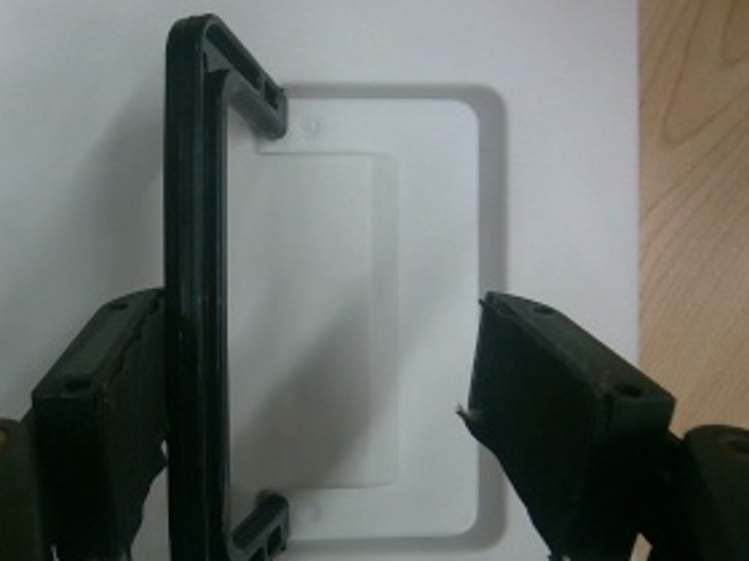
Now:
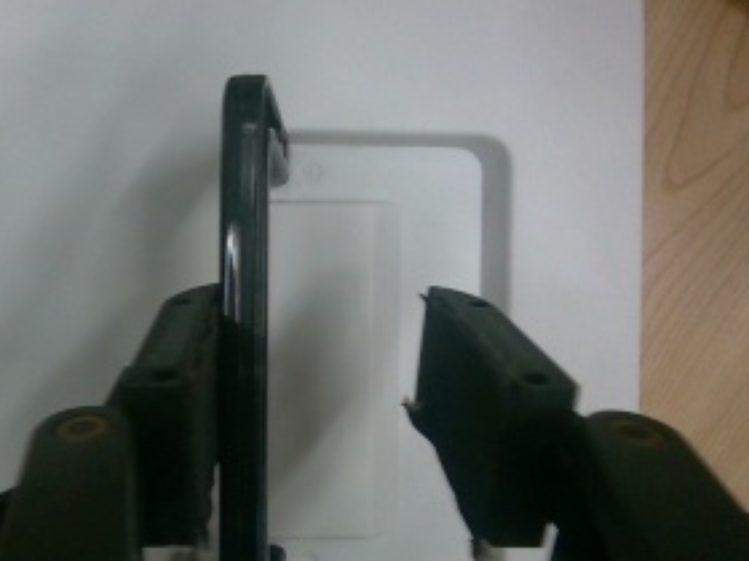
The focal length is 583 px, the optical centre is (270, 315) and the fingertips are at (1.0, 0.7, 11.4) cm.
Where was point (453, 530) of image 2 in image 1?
[461, 480]
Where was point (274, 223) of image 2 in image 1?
[270, 178]
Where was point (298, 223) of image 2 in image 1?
[297, 175]
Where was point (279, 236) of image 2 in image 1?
[278, 190]
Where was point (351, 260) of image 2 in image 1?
[350, 214]
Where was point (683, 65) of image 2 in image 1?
[679, 21]
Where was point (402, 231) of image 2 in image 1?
[399, 184]
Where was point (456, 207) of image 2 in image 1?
[452, 160]
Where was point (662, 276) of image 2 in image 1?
[661, 231]
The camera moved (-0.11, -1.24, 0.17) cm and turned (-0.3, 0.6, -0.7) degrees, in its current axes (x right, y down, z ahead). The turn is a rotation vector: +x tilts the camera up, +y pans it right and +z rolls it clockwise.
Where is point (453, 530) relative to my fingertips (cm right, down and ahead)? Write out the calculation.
Match in image 1: (461, 480)
Lens distortion: small
Corrected for the turn = (461, 480) rotated by (0.3, -0.6, 0.7) degrees = (452, 478)
Disparity in y = 478 − 530 = -52 px
Pixels from centre = 478 − 315 = 163 px
Depth = (focal length × move down − pixels from centre × move ahead) / disparity = (583 × (-1.24) − 163 × 0.17) / (-52) = (-722.92 − 27.71) / (-52) = -750.63 / (-52) = 14.4 cm
Right of the camera = (x − centre x) × depth / focal length = (453 − 270) × 14.4 / 583 = 4.5 cm
Down from the camera = (y − centre y) × depth / focal length = (530 − 315) × 14.4 / 583 = 5.3 cm
Offset = (right, down, depth) − fingertips = (4.5, 5.3, 14.4) − (1.0, 0.7, 11.4) = (3.5, 4.6, 3.0) cm
Between the fingers? no
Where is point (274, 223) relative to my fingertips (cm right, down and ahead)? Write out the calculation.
Match in image 1: (270, 178)
Lens distortion: small
Corrected for the turn = (270, 178) rotated by (0.3, -0.6, 0.7) degrees = (266, 175)
Disparity in y = 175 − 223 = -48 px
Pixels from centre = 175 − 315 = -140 px
Depth = (focal length × move down − pixels from centre × move ahead) / disparity = (583 × (-1.24) − (-140) × 0.17) / (-48) = (-722.92 − (-23.8)) / (-48) = -699.12 / (-48) = 14.6 cm
Right of the camera = (x − centre x) × depth / focal length = (274 − 270) × 14.6 / 583 = 0.1 cm
Down from the camera = (y − centre y) × depth / focal length = (223 − 315) × 14.6 / 583 = -2.3 cm
Offset = (right, down, depth) − fingertips = (0.1, -2.3, 14.6) − (1.0, 0.7, 11.4) = (-0.9, -3.0, 3.2) cm
Between the fingers? no
